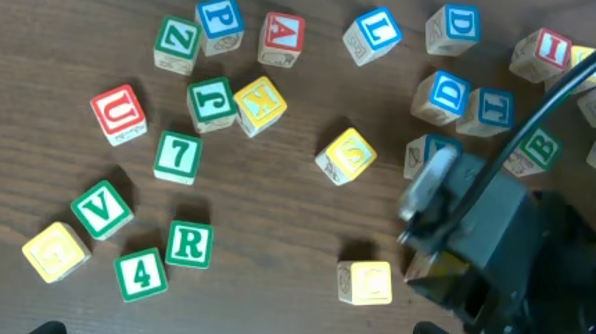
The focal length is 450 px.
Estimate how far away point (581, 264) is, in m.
0.225
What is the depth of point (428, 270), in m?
0.310
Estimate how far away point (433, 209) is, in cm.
24.1
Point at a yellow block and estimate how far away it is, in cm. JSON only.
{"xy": [261, 103], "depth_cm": 33.2}
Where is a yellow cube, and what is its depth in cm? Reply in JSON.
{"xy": [57, 252], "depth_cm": 29.8}
